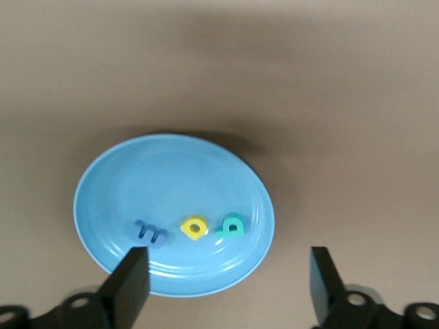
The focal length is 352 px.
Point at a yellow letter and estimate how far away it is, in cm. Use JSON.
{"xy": [194, 227], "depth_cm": 37.1}
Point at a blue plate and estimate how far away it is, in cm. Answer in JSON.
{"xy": [140, 178], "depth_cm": 35.0}
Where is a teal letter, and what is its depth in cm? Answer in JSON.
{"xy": [233, 226], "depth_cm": 37.3}
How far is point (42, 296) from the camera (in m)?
0.417
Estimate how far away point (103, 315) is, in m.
0.103
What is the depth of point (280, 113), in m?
0.330
